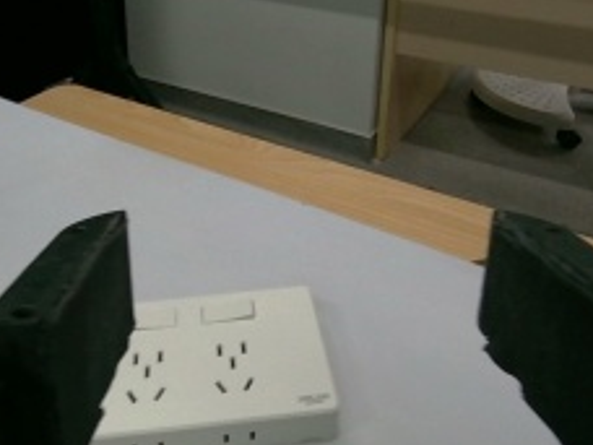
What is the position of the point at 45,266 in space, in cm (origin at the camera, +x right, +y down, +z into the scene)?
(-3.6, 0.6, 7.8)

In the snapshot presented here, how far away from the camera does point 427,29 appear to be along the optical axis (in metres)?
1.390

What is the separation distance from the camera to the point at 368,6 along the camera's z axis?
140.9 centimetres

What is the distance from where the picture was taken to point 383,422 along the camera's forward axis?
29.3 centimetres

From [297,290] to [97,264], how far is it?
0.838ft

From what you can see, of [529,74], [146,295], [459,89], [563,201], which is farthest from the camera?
[459,89]

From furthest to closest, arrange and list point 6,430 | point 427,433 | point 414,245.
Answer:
point 414,245, point 427,433, point 6,430

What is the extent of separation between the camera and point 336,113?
5.338 feet

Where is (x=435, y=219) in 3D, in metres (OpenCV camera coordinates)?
(0.111, -0.002, 0.461)

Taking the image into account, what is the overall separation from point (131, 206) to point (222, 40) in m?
1.357

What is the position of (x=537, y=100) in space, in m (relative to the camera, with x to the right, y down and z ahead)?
(0.711, -0.364, 1.716)

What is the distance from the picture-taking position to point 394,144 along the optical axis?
5.585 feet

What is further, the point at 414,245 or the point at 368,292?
the point at 414,245

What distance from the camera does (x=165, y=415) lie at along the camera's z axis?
0.267m

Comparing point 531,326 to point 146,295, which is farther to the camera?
point 146,295

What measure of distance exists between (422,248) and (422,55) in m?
1.148

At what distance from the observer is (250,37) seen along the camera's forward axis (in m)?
1.628

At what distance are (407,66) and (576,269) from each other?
5.189ft

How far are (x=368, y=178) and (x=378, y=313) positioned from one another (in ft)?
0.605

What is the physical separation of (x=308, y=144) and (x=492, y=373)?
1427 mm

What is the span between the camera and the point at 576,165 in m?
1.632

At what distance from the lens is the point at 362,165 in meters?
1.635

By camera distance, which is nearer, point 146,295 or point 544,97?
point 146,295
